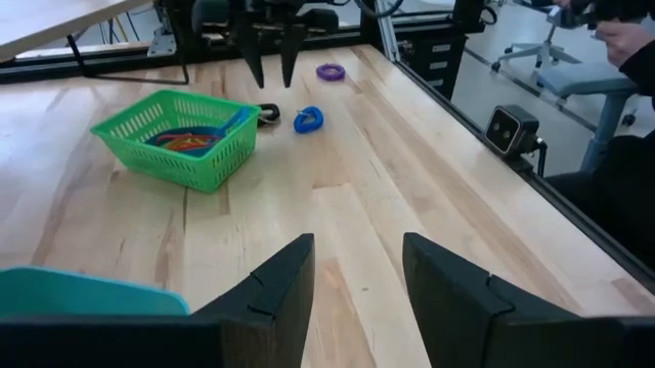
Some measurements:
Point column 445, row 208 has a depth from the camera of 33.5cm.
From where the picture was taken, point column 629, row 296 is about 25.8cm away.
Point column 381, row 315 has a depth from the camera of 24.9cm.
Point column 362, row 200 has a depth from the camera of 34.4cm.
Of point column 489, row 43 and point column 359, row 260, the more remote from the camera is point column 489, row 43.
